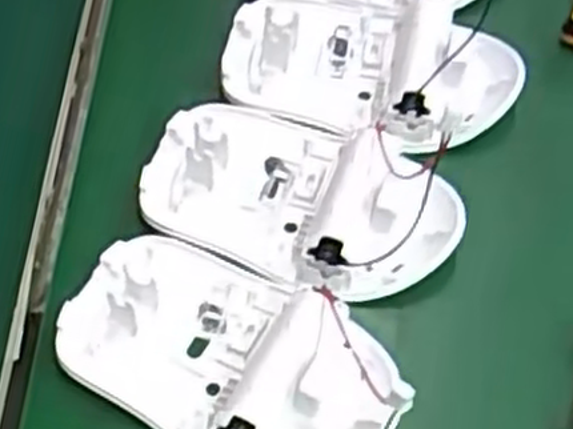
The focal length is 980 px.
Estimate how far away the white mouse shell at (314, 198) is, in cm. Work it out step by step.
Edge pixels: (153, 150), (457, 248)
True size ~ 9.6 cm
Size in the image = sqrt((457 - 153)**2 + (248 - 150)**2) = 319 px
Distance = focal length * true size / size in the image = 980 * 9.6 / 319 = 29.5 cm
